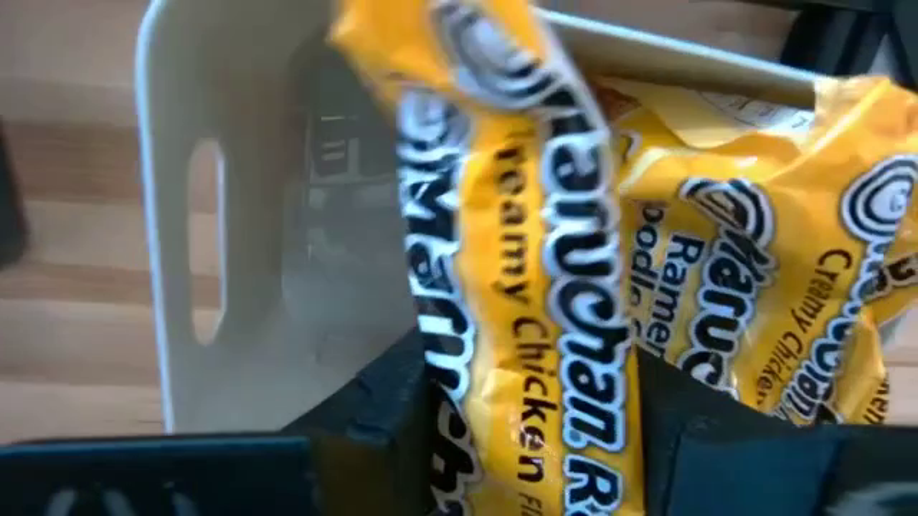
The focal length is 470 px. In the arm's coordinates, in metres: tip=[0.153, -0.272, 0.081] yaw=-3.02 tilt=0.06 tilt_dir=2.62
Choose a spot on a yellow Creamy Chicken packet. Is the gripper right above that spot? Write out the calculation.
Yellow Creamy Chicken packet: at (502, 287)
Going straight down, the gripper lands at: (512, 339)
Error right in the picture ≈ -0.006 m
Error up in the picture ≈ 0.028 m
Picture right, in the arm's axes = (cos(yaw), sin(yaw)) = (cos(-3.02), sin(-3.02)) = (-0.993, -0.121)
Picture up, in the arm's axes = (-sin(yaw), cos(yaw)) = (0.121, -0.993)
Move = error right · picture right + error up · picture up = -0.006 · (-0.993, -0.121) + 0.028 · (0.121, -0.993) = (0.009, -0.027) m
Target = tip + move = (0.153, -0.272) + (0.009, -0.027) = (0.162, -0.299) m
Distance to move = √(0.009² + (-0.027)²) = 0.028 m
Lined up (within 0.02 m)? 0.028 ≥ 0.02, so no
